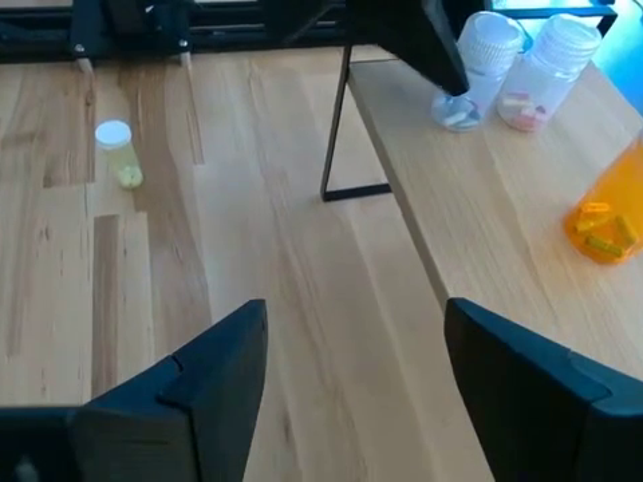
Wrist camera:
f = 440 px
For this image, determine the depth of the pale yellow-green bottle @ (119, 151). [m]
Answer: 0.354 m
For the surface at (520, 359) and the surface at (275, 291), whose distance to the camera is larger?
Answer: the surface at (275, 291)
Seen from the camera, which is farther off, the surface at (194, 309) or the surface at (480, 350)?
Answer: the surface at (194, 309)
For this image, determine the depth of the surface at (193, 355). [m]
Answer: 0.074 m
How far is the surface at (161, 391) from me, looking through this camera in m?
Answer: 0.062 m
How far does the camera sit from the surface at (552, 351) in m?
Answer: 0.075 m
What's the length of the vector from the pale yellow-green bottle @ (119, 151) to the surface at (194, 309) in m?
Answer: 0.144 m
